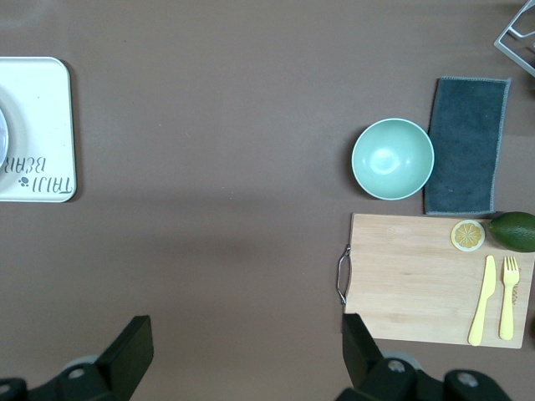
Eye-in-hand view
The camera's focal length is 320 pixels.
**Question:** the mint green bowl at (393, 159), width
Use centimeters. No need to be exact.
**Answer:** 13

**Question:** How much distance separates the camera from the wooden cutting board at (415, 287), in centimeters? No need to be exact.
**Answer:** 59

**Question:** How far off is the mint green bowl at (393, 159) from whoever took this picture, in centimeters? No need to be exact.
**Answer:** 57

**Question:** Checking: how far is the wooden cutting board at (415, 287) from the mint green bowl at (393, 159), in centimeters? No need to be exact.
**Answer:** 24

